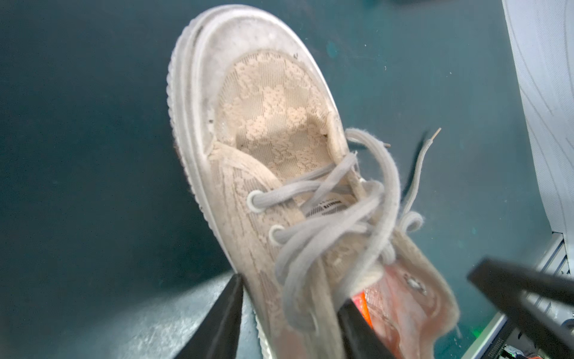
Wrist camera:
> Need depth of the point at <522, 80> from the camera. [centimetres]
Looks like 33.3 cm.
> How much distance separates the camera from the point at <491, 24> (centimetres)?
Approximately 29.5 cm.
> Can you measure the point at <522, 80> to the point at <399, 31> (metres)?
The distance is about 0.306 m.
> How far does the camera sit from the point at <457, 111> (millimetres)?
Approximately 246 mm.
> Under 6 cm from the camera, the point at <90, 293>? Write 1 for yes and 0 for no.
0
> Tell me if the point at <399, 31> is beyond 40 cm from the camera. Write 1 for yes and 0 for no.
0
